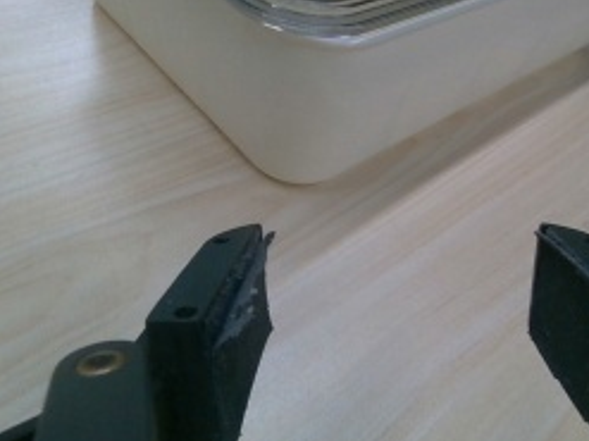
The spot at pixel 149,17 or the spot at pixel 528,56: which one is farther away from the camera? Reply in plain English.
The spot at pixel 528,56, it's more distant.
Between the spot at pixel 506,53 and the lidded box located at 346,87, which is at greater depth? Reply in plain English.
The spot at pixel 506,53 is farther.
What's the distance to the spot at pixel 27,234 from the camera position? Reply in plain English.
Depth: 19.6 cm.
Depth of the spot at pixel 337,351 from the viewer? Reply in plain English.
Depth: 18.2 cm.
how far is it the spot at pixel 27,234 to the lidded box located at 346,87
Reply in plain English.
The distance is about 12.6 cm.
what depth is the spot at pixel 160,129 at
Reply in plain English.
23.6 cm.
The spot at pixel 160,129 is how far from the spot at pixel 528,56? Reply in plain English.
19.8 cm or so.
